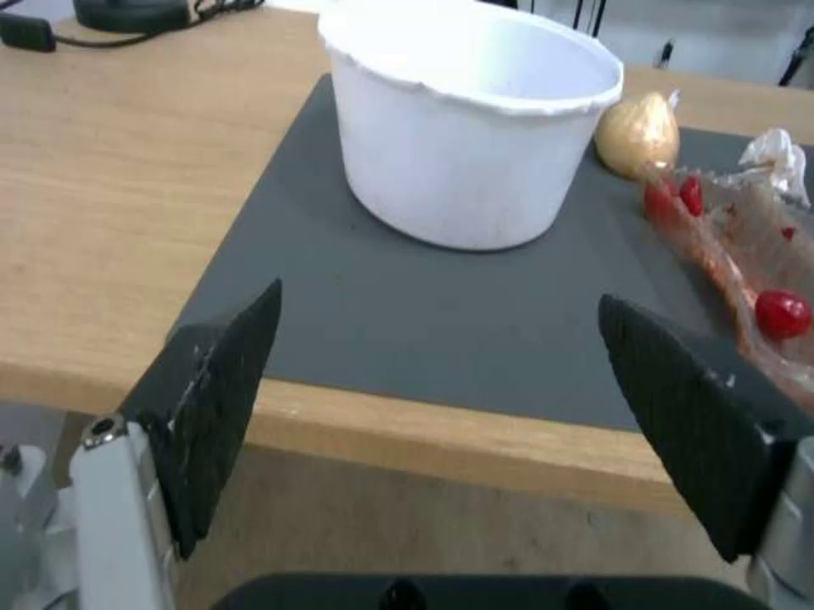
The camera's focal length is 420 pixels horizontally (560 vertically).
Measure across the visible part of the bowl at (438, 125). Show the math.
Physical size ≈ 17.9 cm
Edges: (337, 125), (596, 125)
Size in the image = 596 - 337 = 259 px
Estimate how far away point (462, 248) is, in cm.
30.0
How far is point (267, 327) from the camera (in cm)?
11.9
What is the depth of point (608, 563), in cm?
93.1
